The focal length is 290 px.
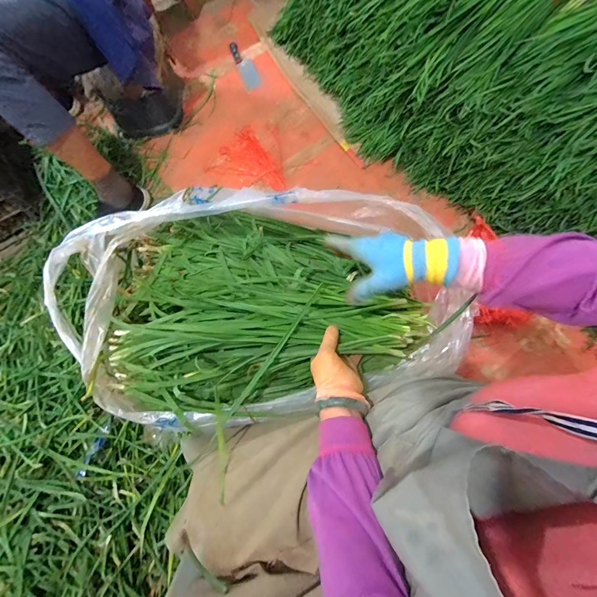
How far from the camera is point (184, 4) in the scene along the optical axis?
4.053 ft

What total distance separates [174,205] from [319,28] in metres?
0.95

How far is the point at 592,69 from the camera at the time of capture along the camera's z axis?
652mm

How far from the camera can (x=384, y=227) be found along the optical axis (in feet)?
1.69

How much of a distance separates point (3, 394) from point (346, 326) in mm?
902

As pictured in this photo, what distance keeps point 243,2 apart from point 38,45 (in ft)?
3.36

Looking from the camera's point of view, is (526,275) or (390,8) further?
(390,8)

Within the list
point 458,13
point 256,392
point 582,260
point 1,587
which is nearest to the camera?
point 582,260

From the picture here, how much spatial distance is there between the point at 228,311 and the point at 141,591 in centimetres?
65.4

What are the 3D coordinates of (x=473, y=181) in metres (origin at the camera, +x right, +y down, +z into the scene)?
(0.515, -0.344, 0.860)

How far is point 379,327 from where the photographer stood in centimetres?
46.7

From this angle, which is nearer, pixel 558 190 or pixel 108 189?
pixel 558 190

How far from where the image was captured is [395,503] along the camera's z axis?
222mm

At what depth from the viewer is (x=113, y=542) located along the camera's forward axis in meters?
0.63

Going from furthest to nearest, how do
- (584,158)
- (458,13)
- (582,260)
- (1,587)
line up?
(458,13)
(584,158)
(1,587)
(582,260)

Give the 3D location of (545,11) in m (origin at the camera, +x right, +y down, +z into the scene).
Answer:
(0.604, -0.702, 0.715)

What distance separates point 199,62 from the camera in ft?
3.83

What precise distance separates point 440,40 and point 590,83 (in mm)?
359

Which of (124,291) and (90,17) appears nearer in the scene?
(124,291)

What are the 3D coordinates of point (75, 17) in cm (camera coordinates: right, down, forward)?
(-52.2, -66.0, 68.6)

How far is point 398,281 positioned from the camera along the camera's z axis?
0.36 m

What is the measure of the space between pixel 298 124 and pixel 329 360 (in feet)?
3.24

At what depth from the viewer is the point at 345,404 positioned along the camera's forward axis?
362 millimetres
